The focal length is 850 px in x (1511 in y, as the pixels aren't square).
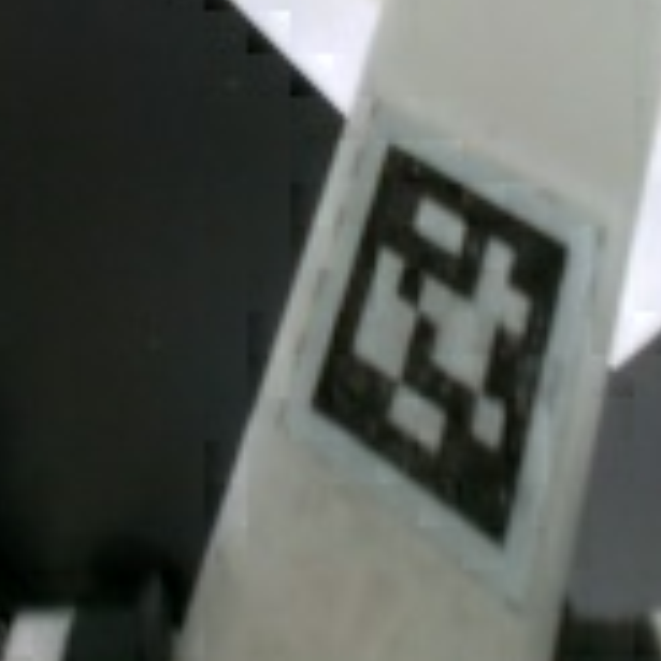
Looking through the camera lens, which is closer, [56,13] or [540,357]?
[540,357]

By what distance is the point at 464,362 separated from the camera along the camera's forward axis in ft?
0.25

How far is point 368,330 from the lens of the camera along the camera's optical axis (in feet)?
0.26

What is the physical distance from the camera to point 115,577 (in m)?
0.42

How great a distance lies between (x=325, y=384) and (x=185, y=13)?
0.15 m

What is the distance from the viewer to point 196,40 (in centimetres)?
21.8

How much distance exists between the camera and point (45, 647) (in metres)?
0.08

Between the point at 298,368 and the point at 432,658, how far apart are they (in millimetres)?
18

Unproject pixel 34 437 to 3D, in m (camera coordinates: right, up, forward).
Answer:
(-0.130, -0.027, 0.373)

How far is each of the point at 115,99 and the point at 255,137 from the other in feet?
0.15

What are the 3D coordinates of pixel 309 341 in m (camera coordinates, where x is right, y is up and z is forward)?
(-0.002, -0.001, 0.078)

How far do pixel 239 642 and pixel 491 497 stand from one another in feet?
0.07

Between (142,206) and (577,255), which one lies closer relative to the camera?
(577,255)

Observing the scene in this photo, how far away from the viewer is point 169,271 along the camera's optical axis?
27.4 cm

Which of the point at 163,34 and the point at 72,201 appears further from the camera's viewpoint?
the point at 72,201

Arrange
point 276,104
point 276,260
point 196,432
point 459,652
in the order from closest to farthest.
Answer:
point 459,652 < point 276,104 < point 276,260 < point 196,432

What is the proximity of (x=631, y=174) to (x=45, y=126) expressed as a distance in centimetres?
21.6

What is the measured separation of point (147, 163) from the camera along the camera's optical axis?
250mm

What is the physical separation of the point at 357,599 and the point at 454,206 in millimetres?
22

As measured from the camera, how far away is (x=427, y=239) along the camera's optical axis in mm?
79

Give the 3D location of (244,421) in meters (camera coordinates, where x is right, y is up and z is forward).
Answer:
(-0.031, -0.018, 0.303)

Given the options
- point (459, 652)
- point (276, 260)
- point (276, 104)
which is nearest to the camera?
point (459, 652)

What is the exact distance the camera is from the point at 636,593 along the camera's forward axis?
0.27 m
